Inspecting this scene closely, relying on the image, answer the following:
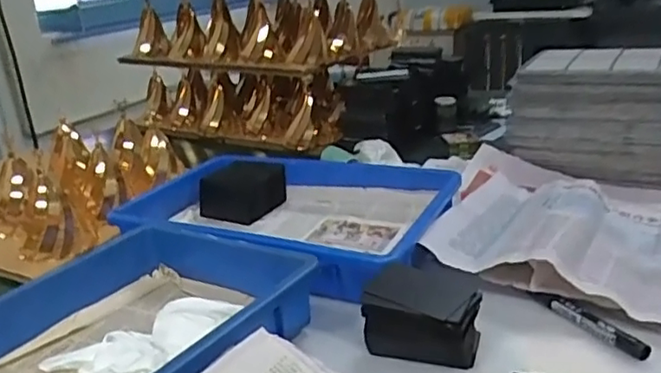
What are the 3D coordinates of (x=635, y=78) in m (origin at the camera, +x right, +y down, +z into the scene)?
(0.369, -0.130, 0.771)

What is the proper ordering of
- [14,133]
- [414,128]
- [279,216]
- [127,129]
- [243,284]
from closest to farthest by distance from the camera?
[243,284] < [279,216] < [127,129] < [414,128] < [14,133]

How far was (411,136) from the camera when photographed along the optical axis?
43.44 inches

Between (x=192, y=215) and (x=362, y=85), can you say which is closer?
(x=192, y=215)

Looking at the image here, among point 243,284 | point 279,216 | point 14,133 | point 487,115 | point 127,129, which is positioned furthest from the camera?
point 14,133

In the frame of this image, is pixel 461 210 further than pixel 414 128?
No

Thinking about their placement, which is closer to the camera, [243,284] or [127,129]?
[243,284]

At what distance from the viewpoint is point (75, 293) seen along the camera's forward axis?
617mm

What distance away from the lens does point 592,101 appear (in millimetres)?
812

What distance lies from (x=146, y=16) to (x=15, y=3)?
96.0 centimetres

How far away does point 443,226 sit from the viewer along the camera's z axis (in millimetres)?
643

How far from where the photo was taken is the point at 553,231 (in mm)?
619

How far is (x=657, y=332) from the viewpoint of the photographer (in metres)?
0.516

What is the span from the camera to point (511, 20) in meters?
2.580

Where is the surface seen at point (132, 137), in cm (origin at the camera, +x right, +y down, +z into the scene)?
(-31.8, -7.9, 99.0)

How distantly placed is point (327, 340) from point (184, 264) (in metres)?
0.187

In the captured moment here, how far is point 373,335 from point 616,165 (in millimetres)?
469

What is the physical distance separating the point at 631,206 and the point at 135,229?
0.564 metres

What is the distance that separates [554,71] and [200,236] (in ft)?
1.663

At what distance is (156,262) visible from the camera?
0.668 meters

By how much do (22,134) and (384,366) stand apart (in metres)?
1.660

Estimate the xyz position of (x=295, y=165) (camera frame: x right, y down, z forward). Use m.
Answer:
(-0.046, -0.028, 0.821)

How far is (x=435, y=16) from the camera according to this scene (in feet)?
9.044
